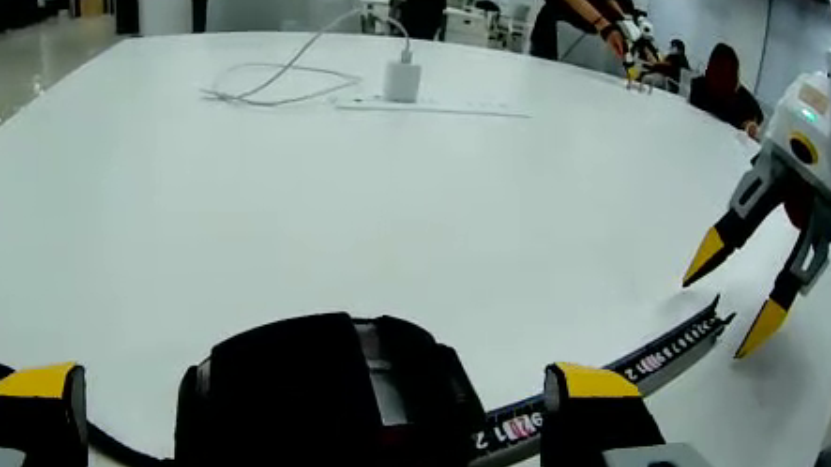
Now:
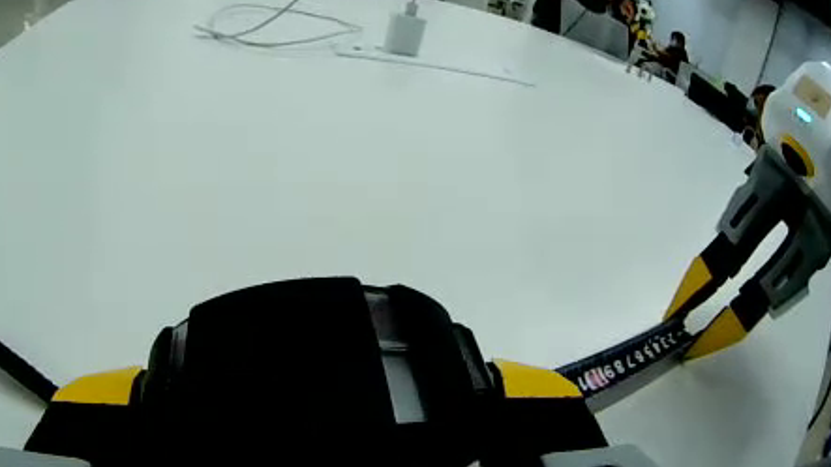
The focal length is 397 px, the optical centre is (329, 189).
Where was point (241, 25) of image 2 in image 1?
[245, 85]
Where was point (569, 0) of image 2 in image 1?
[564, 25]
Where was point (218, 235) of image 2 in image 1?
[232, 287]
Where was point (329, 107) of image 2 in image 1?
[332, 160]
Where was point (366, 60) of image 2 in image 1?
[368, 110]
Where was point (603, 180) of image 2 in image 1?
[604, 203]
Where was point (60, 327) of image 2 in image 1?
[89, 373]
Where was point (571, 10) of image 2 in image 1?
[567, 34]
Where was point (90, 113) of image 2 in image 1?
[107, 177]
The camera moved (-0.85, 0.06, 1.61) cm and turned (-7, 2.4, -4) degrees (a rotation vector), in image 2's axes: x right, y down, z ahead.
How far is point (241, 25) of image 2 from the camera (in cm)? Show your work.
Match in image 1: (245, 85)
Lens distortion: too large to triangulate
Depth by eye ≈ 50.3 cm
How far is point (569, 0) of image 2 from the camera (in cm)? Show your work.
Match in image 1: (564, 25)
Lens distortion: too large to triangulate
Depth by eye ≈ 115.1 cm
